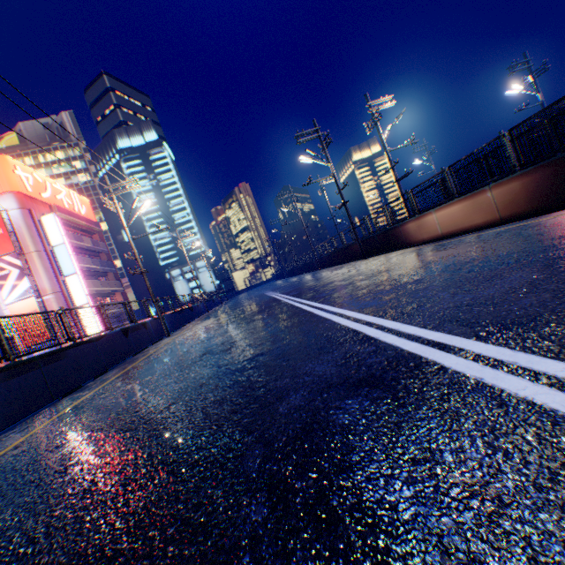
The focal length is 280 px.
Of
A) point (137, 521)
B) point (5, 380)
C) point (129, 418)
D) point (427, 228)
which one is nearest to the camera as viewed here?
point (137, 521)

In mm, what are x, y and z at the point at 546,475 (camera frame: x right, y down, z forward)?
(965, 704, 1031)

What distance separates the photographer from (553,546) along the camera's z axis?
2.72 feet

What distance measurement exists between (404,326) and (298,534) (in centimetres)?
245

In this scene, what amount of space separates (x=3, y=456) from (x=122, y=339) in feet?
28.5

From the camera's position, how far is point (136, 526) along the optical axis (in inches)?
62.4

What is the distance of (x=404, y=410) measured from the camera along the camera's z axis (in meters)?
1.71

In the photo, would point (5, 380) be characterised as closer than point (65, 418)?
No

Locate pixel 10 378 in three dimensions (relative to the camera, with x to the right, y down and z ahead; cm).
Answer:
(-638, 224, 661)

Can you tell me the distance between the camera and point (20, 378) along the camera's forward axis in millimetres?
6875

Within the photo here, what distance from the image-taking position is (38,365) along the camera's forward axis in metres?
7.51

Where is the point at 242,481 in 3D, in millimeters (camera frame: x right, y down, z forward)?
(-231, 1144, 1624)

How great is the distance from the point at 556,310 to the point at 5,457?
674 cm

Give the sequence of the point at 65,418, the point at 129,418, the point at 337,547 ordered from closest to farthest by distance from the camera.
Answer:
the point at 337,547 < the point at 129,418 < the point at 65,418

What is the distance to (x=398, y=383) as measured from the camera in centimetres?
203

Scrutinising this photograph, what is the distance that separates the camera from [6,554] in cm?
178

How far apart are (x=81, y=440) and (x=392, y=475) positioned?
12.7 feet

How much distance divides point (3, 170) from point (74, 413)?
35678 mm

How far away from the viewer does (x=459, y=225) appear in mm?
10844

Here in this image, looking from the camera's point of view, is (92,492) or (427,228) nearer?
(92,492)

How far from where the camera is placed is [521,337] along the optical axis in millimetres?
2018

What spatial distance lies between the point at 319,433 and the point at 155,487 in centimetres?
116

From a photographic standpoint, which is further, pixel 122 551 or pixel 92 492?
pixel 92 492
